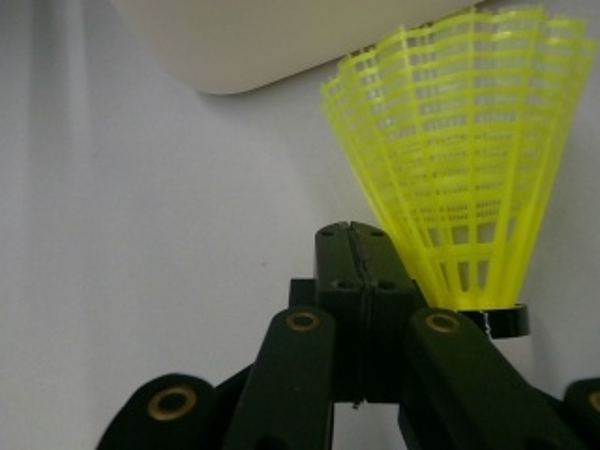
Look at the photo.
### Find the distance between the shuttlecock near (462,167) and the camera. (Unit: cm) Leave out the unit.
8

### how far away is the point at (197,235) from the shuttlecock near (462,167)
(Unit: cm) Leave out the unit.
9

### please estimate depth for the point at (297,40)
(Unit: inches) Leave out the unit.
5

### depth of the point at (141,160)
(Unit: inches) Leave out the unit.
6

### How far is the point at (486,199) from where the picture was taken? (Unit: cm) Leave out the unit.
8

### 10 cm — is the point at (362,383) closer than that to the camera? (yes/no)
Yes.

